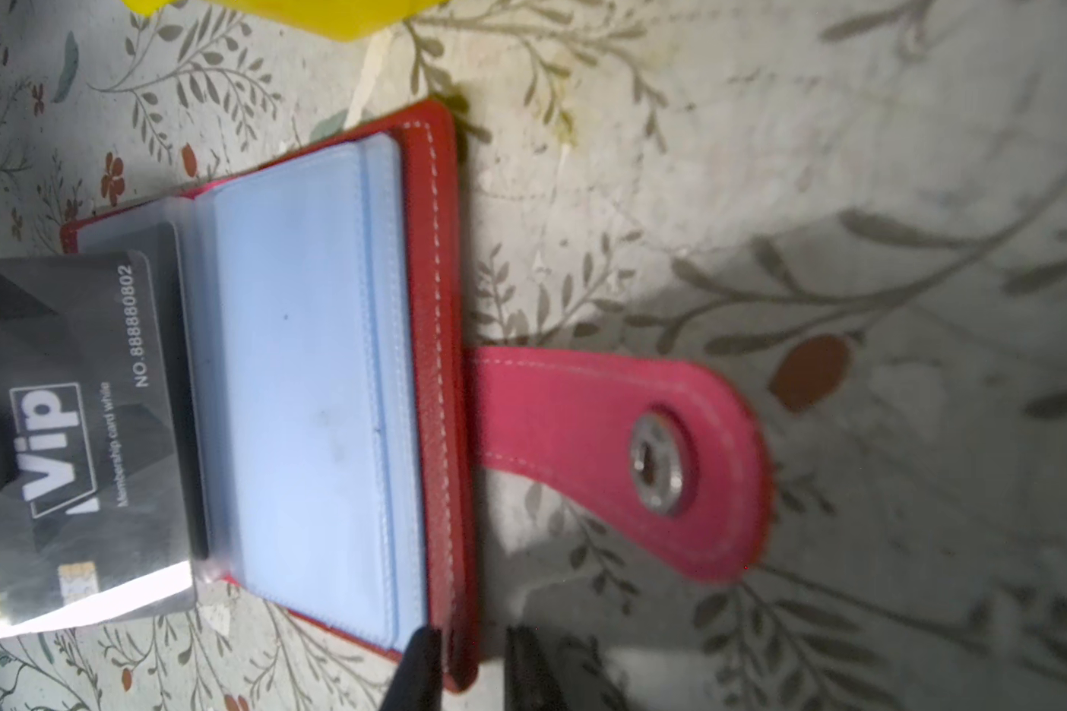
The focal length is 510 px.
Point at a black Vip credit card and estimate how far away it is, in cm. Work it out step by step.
Position in the image: (30, 334)
Opposite edges: (23, 258), (94, 622)
Size in the image = √((94 - 23)² + (622 - 258)²) = 371 px
True size ≈ 8.3 cm
Distance = focal length × true size / size in the image = 510 × 8.3 / 371 = 11.4 cm
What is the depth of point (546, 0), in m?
0.085
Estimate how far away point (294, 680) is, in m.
0.138
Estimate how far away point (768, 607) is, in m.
0.074
